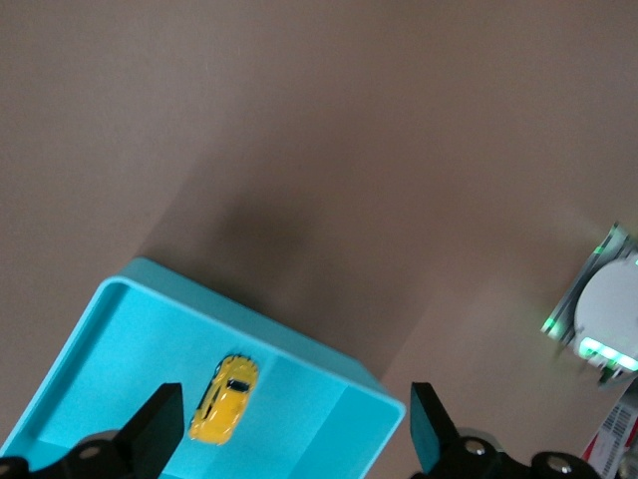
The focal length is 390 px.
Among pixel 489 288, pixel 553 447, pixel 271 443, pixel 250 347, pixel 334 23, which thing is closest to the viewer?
pixel 334 23

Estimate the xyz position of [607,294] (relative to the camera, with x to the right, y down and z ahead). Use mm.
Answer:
(410, 73, 549)

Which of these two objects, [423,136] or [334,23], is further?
[423,136]

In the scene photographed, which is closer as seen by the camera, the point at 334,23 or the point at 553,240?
the point at 334,23

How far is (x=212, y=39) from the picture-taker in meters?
0.362

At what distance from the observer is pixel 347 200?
44.0 cm

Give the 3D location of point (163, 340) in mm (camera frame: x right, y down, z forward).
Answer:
(-169, 103, 411)

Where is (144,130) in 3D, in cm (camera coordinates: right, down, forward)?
(-16.8, -10.7, 36.2)

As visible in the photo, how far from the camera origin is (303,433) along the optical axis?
0.493 meters

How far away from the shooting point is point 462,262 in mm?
509

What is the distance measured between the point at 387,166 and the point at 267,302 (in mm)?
208

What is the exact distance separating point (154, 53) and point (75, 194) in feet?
0.489

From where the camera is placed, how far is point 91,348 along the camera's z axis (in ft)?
1.284

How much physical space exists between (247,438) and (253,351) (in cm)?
11.7

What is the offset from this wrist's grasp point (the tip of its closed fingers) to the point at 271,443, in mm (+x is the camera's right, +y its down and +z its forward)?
(-53, 188, 318)

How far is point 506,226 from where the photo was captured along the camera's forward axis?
1.701ft

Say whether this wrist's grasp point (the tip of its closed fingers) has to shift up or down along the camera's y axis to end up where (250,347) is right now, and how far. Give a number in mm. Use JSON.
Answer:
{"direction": "down", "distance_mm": 57}

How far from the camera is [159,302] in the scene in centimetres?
40.0

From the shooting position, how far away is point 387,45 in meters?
0.413

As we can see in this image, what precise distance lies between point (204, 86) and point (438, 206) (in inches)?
11.71

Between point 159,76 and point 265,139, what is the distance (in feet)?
0.370

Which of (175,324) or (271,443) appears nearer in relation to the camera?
(175,324)

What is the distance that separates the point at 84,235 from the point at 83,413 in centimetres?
19.2

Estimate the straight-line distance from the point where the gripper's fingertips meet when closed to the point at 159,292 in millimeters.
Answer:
184

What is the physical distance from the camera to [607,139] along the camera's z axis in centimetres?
53.7

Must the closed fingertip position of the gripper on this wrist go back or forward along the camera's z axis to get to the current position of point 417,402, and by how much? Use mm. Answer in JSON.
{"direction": "back", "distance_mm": 27}

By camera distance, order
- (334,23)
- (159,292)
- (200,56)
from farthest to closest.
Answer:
1. (334,23)
2. (200,56)
3. (159,292)
